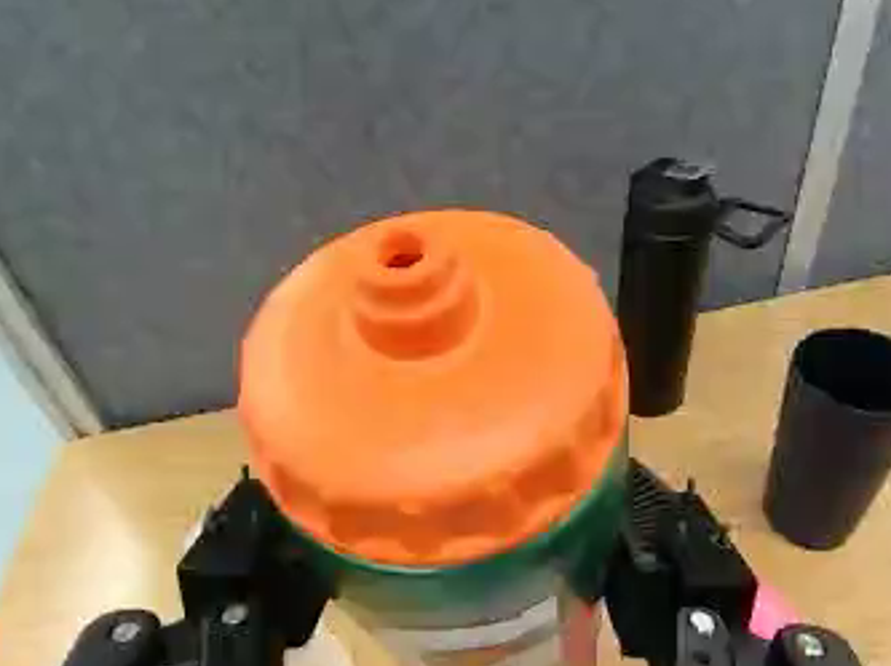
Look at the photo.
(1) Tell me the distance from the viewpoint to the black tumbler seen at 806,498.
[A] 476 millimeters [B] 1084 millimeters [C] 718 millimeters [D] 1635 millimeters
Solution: A
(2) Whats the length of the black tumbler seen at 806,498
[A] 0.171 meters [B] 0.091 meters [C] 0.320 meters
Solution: A
